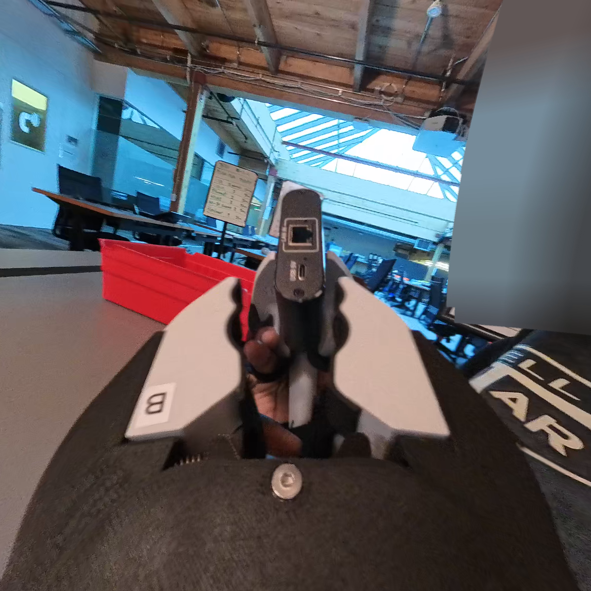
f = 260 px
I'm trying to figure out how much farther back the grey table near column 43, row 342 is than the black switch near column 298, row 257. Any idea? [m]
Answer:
Approx. 0.17 metres.
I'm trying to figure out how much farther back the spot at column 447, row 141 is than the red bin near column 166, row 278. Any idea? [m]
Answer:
Approx. 2.93 metres.
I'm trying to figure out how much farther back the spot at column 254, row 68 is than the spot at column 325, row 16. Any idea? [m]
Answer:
Approx. 0.95 metres.
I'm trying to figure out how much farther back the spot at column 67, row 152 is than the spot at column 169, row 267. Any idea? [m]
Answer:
Approx. 3.97 metres.
